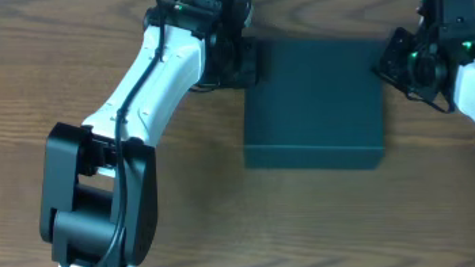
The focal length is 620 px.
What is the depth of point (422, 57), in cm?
78.6
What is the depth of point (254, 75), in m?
0.84
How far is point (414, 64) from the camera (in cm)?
80.2
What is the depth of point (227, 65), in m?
0.81
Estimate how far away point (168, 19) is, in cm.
66.9
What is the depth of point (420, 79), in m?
0.80
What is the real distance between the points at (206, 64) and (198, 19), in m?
0.05
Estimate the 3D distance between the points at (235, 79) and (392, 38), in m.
0.22
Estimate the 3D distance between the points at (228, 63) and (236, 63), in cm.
2.3
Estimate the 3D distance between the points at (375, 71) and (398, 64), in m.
0.03
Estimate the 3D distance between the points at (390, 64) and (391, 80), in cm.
2.4
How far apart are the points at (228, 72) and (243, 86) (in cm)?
4.8
